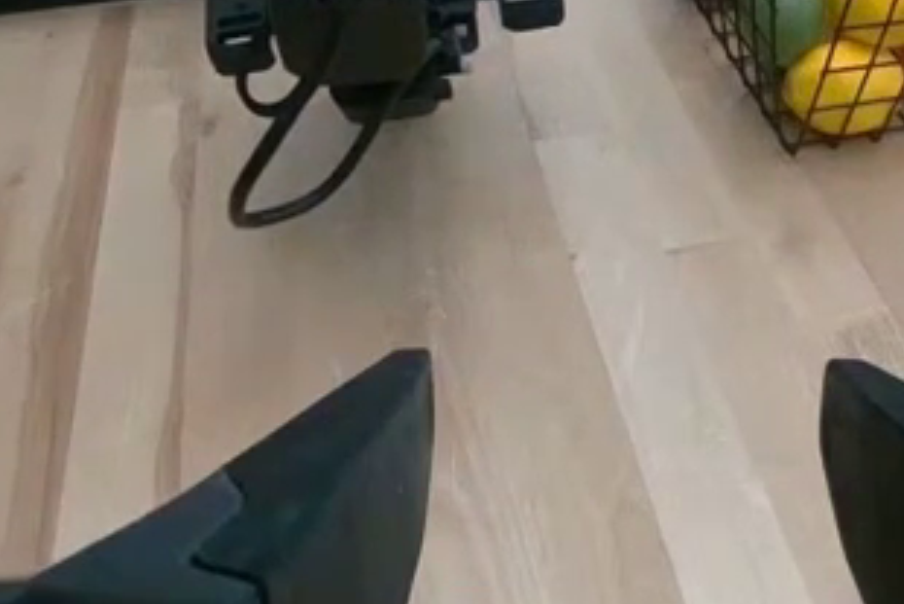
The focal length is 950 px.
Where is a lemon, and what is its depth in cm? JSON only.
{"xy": [844, 83], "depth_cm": 50.6}
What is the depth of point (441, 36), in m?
0.444
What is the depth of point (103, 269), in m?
0.472
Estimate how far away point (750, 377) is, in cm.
42.4
